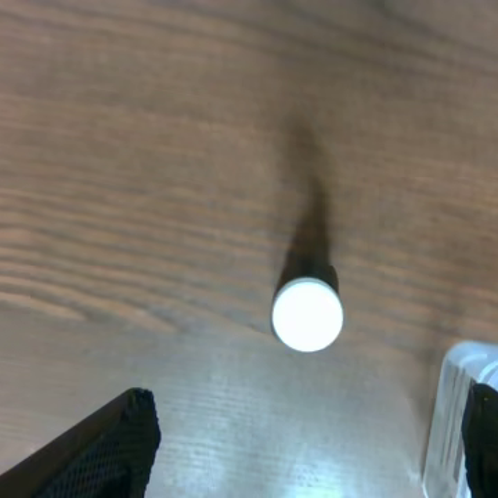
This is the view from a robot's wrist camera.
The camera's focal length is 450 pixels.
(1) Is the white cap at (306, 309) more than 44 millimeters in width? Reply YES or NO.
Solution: NO
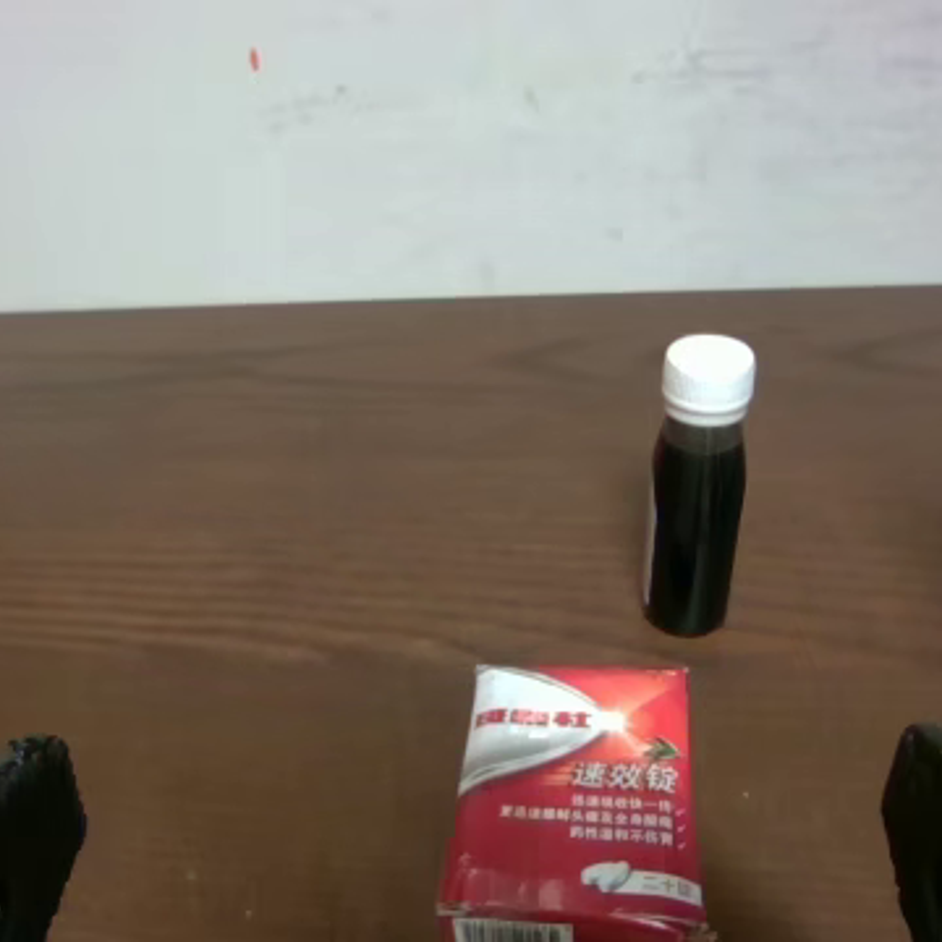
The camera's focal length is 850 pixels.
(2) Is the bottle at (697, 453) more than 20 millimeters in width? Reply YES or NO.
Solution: YES
